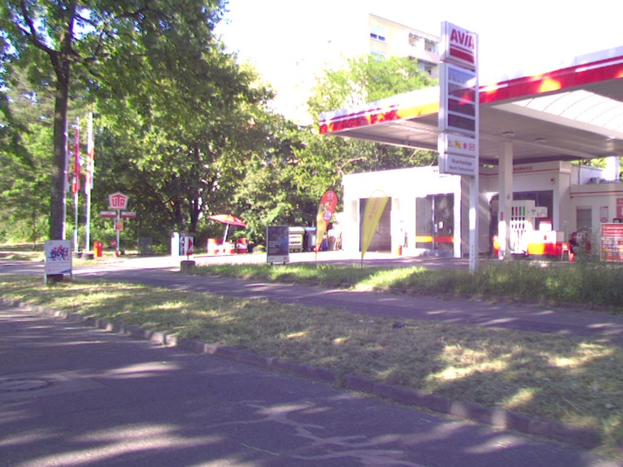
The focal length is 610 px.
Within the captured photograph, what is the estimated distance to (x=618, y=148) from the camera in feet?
83.6

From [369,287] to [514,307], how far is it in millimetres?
4618

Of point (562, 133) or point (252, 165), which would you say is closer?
point (562, 133)

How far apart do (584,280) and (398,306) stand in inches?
149

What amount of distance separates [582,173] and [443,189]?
21.7 feet

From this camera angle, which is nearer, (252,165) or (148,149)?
(148,149)

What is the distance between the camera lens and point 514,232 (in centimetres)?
2194

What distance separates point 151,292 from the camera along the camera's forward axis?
1419 centimetres

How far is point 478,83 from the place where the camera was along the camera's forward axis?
1450cm

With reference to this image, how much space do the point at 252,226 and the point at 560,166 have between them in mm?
18461

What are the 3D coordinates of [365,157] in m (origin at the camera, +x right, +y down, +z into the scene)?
(3.91, -5.28, 43.12)

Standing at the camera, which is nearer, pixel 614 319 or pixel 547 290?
pixel 614 319

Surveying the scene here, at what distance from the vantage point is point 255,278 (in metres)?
18.0

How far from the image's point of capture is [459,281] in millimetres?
13466

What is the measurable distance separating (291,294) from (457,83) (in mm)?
6164

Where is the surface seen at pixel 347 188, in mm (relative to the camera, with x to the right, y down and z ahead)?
(2105, -2525, 34833)

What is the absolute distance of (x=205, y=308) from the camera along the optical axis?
11.5 meters

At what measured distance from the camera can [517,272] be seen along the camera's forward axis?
1259cm

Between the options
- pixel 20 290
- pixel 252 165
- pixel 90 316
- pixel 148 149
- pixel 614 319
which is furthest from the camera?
pixel 252 165

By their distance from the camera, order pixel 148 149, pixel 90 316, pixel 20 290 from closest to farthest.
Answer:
pixel 90 316 < pixel 20 290 < pixel 148 149

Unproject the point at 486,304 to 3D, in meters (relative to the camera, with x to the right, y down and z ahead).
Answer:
(3.31, 1.32, 11.25)

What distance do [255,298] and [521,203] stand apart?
13.1 meters

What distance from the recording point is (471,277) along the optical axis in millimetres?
13444
